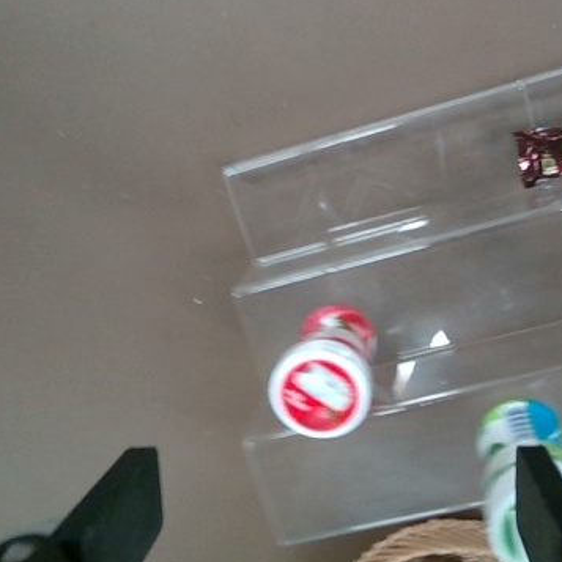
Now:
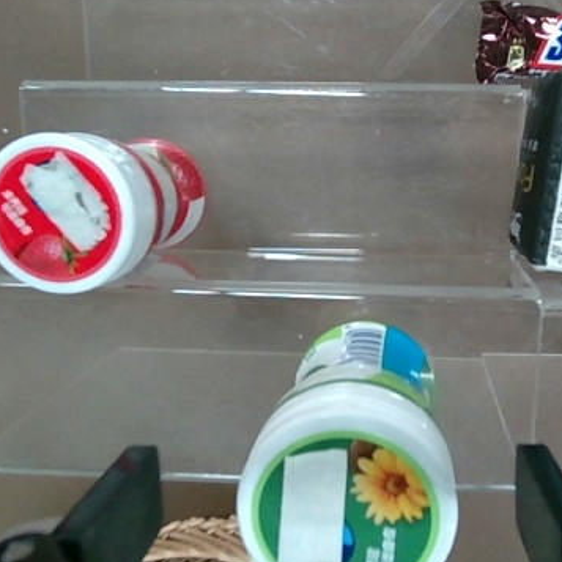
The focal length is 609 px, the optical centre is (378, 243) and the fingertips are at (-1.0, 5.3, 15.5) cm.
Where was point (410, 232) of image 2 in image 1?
[513, 317]
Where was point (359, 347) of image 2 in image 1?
[517, 424]
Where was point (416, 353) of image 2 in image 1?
[548, 415]
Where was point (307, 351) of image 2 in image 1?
[481, 427]
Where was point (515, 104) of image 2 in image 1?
[561, 217]
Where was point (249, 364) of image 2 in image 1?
[445, 441]
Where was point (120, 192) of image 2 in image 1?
[354, 374]
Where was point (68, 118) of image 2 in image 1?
[270, 307]
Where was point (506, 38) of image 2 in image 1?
[537, 156]
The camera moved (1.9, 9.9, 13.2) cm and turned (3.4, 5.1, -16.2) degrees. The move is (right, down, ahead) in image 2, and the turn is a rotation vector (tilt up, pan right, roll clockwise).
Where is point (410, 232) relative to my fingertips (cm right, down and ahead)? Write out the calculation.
Same point in image 1: (513, 317)
Lens distortion: small
Without the rotation = (513, 317) rotated by (-3.4, -5.1, 16.2) degrees = (428, 379)
Shift in y = 379 − 232 = 147 px
Pixels from centre = 379 − 243 = 136 px
Depth = (focal length × move down − pixels from centre × move ahead) ÷ shift = (609 × 9.9 − 136 × 13.2) ÷ 147 = (6029.1 − 1795.2) ÷ 147 = 4233.9 ÷ 147 = 28.8 cm
Right of the camera = (x − centre x) × depth ÷ focal length = (410 − 378) × 28.8 ÷ 609 = 1.5 cm
Down from the camera = (y − centre y) × depth ÷ focal length = (232 − 243) × 28.8 ÷ 609 = -0.5 cm
From the fingertips = (right, down, depth) − fingertips = (1.5, -0.5, 28.8) − (-1.0, 5.3, 15.5) = (2.5, -5.8, 13.3) cm
Between the fingers? no
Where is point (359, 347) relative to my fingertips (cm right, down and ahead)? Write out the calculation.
Same point in image 1: (517, 424)
Lens distortion: small
Without the rotation = (517, 424) rotated by (-3.4, -5.1, 16.2) degrees = (403, 486)
Shift in y = 486 − 347 = 139 px
Pixels from centre = 486 − 243 = 243 px
Depth = (focal length × move down − pixels from centre × move ahead) ÷ shift = (609 × 9.9 − 243 × 13.2) ÷ 139 = (6029.1 − 3207.6) ÷ 139 = 2821.5 ÷ 139 = 20.3 cm
Right of the camera = (x − centre x) × depth ÷ focal length = (359 − 378) × 20.3 ÷ 609 = -0.6 cm
Down from the camera = (y − centre y) × depth ÷ focal length = (347 − 243) × 20.3 ÷ 609 = 3.5 cm
From the fingertips = (right, down, depth) − fingertips = (-0.6, 3.5, 20.3) − (-1.0, 5.3, 15.5) = (0.4, -1.8, 4.8) cm
Between the fingers? no
